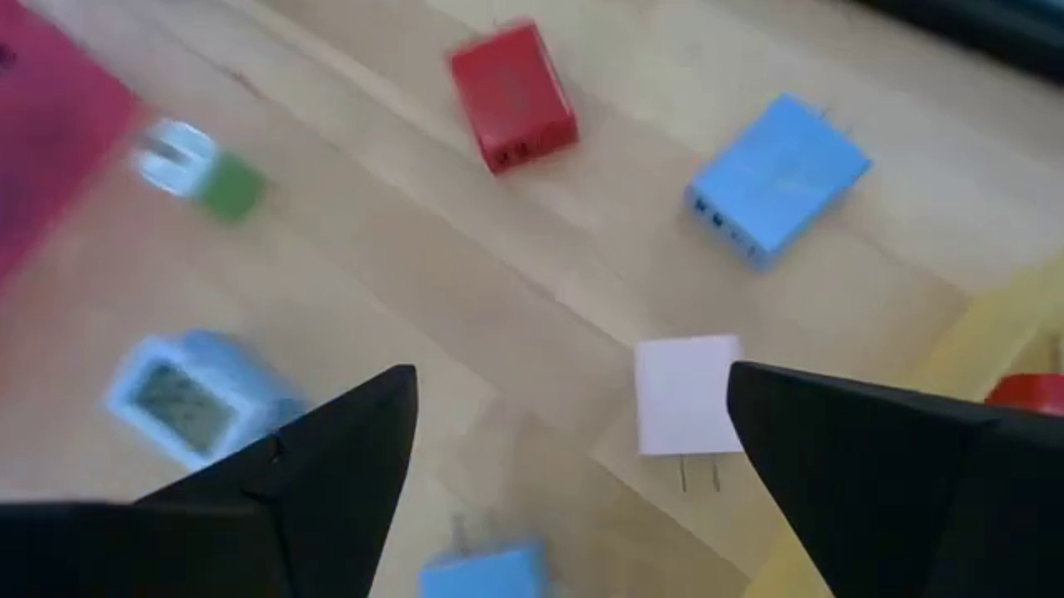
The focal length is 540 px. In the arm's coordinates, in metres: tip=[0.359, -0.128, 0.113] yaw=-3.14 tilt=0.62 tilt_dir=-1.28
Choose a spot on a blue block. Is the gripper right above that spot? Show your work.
Blue block: at (788, 166)
Going straight down, the gripper lands at: (615, 408)
Offset right in the picture: about 0.072 m
Offset up in the picture: about 0.093 m
Picture right, in the arm's axes = (cos(yaw), sin(yaw)) = (cos(-3.14), sin(-3.14)) = (-1.000, -0.002)
Picture up, in the arm's axes = (-sin(yaw), cos(yaw)) = (0.002, -1.000)
Move = offset right * picture right + offset up * picture up = 0.072 * (-1.000, -0.002) + 0.093 * (0.002, -1.000) = (-0.072, -0.093) m
New position = tip + move = (0.359, -0.128) + (-0.072, -0.093) = (0.287, -0.221) m
Length of the move = sqrt((-0.072)^2 + (-0.093)^2) = 0.118 m
Lined up (within 0.02 m)? 0.118 >= 0.02, so no
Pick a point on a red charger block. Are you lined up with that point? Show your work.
Red charger block: at (522, 117)
Going straight down, the gripper lands at: (615, 408)
Offset right in the picture: about -0.036 m
Offset up in the picture: about 0.125 m
Picture right, in the arm's axes = (cos(yaw), sin(yaw)) = (cos(-3.14), sin(-3.14)) = (-1.000, -0.002)
Picture up, in the arm's axes = (-sin(yaw), cos(yaw)) = (0.002, -1.000)
Move = offset right * picture right + offset up * picture up = -0.036 * (-1.000, -0.002) + 0.125 * (0.002, -1.000) = (0.036, -0.125) m
New position = tip + move = (0.359, -0.128) + (0.036, -0.125) = (0.395, -0.253) m
Length of the move = sqrt(0.036^2 + (-0.125)^2) = 0.130 m
Lined up (within 0.02 m)? 0.130 >= 0.02, so no
